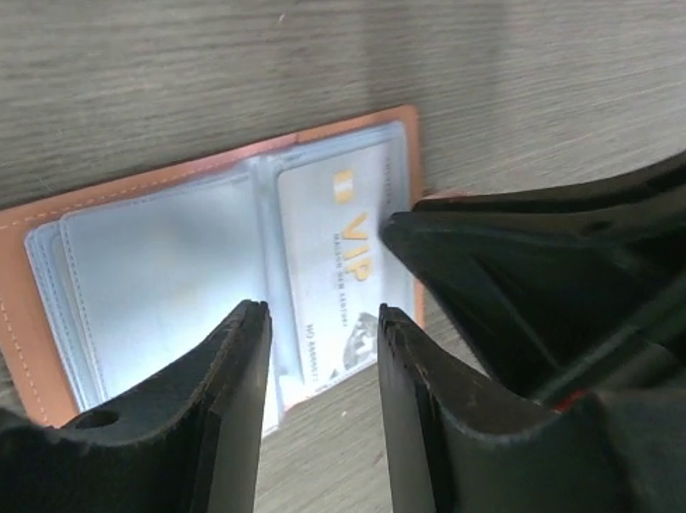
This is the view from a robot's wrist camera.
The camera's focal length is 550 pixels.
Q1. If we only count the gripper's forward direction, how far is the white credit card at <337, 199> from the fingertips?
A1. 6.1cm

